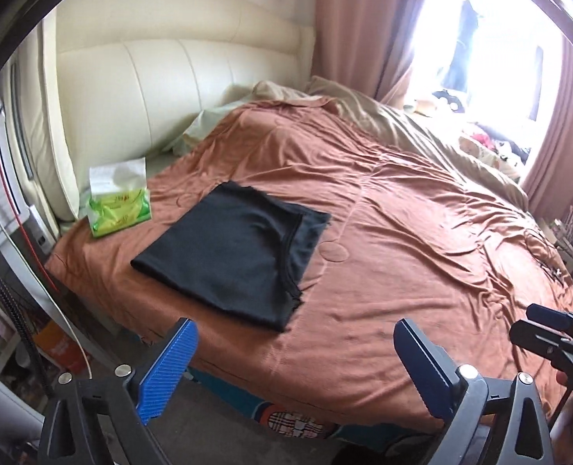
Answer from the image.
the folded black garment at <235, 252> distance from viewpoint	36.6 cm
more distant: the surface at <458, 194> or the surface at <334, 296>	The surface at <458, 194>
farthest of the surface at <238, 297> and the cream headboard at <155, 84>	The cream headboard at <155, 84>
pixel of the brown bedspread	<409, 233>
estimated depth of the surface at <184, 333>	9.2 cm
